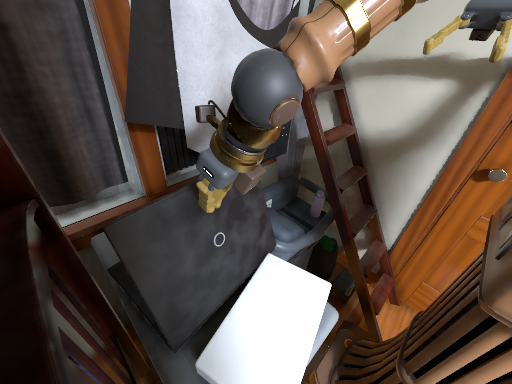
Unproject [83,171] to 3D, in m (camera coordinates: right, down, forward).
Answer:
(-0.447, -0.053, 0.576)

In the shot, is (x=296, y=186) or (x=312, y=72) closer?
(x=312, y=72)

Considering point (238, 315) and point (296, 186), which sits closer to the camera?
point (238, 315)

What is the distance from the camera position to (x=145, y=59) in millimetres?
501

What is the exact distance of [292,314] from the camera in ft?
1.327

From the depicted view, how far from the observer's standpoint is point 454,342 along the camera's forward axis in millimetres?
470

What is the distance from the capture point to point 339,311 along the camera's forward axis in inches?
52.30

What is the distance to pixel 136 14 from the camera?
0.458 meters

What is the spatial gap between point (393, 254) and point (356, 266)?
357 millimetres

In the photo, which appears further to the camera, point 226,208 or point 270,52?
point 226,208

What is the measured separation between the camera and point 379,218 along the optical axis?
4.182 ft

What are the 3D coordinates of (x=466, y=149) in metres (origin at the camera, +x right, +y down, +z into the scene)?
(0.839, -0.169, 0.886)

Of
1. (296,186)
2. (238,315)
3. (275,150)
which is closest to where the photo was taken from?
(238,315)

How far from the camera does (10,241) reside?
0.234 metres

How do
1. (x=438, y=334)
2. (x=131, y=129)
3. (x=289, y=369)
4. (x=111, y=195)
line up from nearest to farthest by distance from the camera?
1. (x=289, y=369)
2. (x=438, y=334)
3. (x=131, y=129)
4. (x=111, y=195)

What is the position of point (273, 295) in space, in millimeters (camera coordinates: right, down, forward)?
(34, 201, 431)

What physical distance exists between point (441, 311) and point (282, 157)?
899mm

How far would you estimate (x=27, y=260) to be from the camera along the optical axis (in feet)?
0.683

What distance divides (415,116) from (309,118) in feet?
1.547

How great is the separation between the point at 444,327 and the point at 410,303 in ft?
3.492

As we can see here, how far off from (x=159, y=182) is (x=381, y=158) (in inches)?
41.82

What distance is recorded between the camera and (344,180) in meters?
1.062

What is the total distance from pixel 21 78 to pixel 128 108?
0.587 ft
